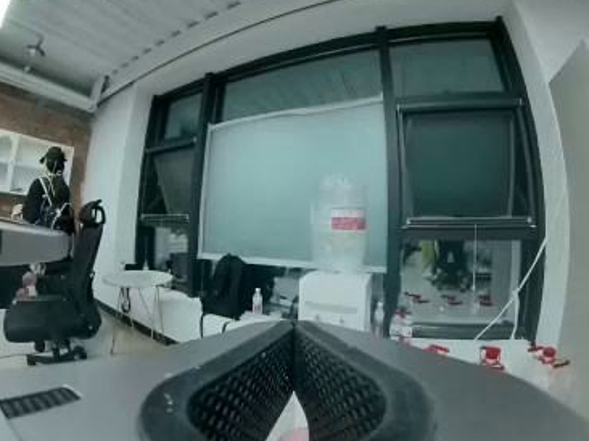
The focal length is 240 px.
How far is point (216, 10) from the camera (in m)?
1.784
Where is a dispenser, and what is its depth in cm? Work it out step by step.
Pixel: (335, 295)
Edge pixels: (300, 298), (371, 301)
Size in pixels = √((371 - 300)² + (301 - 298)²) = 71 px
True size ≈ 31.1 cm
Distance = focal length × true size / size in pixels = 240 × 31.1 / 71 = 105.1 cm
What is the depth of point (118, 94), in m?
2.657
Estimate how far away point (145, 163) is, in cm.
258.2
